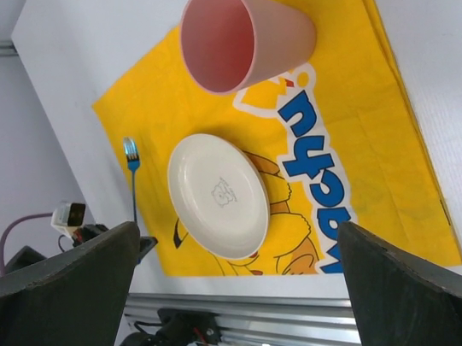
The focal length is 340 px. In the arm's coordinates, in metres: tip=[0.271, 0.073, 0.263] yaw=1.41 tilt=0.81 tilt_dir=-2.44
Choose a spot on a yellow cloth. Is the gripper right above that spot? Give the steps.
Yellow cloth: pixel (351, 83)
Going straight down, the gripper lands at: (395, 129)
Gap right in the image: about -0.050 m
Gap up in the image: about 0.040 m
Image right, in the arm's axes = (cos(yaw), sin(yaw)) = (cos(1.41), sin(1.41)) = (0.160, 0.987)
Image up, in the arm's axes = (-sin(yaw), cos(yaw)) = (-0.987, 0.160)
Move = gap right * image right + gap up * image up = -0.050 * (0.160, 0.987) + 0.040 * (-0.987, 0.160) = (-0.047, -0.043) m
Goal = tip + move = (0.271, 0.073) + (-0.047, -0.043) = (0.224, 0.030) m
Distance to move = sqrt((-0.047)^2 + (-0.043)^2) = 0.064 m
Lined up (within 0.02 m)? 0.064 >= 0.02, so no
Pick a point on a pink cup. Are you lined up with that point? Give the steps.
Pink cup: pixel (242, 38)
Going straight down, the gripper lands at: (395, 129)
Gap right in the image: about -0.153 m
Gap up in the image: about 0.083 m
Image right, in the arm's axes = (cos(yaw), sin(yaw)) = (cos(1.41), sin(1.41)) = (0.160, 0.987)
Image up, in the arm's axes = (-sin(yaw), cos(yaw)) = (-0.987, 0.160)
Move = gap right * image right + gap up * image up = -0.153 * (0.160, 0.987) + 0.083 * (-0.987, 0.160) = (-0.106, -0.138) m
Goal = tip + move = (0.271, 0.073) + (-0.106, -0.138) = (0.165, -0.065) m
Distance to move = sqrt((-0.106)^2 + (-0.138)^2) = 0.174 m
Lined up (within 0.02 m)? 0.174 >= 0.02, so no
